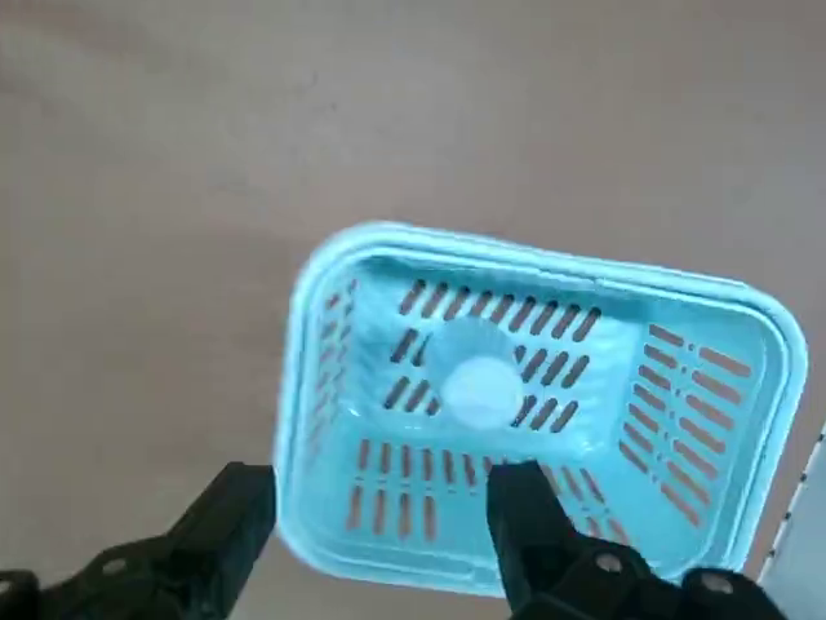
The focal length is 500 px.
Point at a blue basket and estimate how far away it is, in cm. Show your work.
Pixel: (542, 268)
Endpoints: (281, 387), (780, 459)
Span in the image = sqrt((780 - 281)^2 + (459 - 387)^2) = 504 px
True span: about 27.8 cm
Depth = focal length * true span / span in the image = 500 * 27.8 / 504 = 27.6 cm
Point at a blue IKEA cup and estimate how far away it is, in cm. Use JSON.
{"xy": [480, 382], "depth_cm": 33.0}
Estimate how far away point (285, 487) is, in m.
0.28
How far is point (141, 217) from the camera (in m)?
0.39
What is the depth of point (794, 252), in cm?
40.5
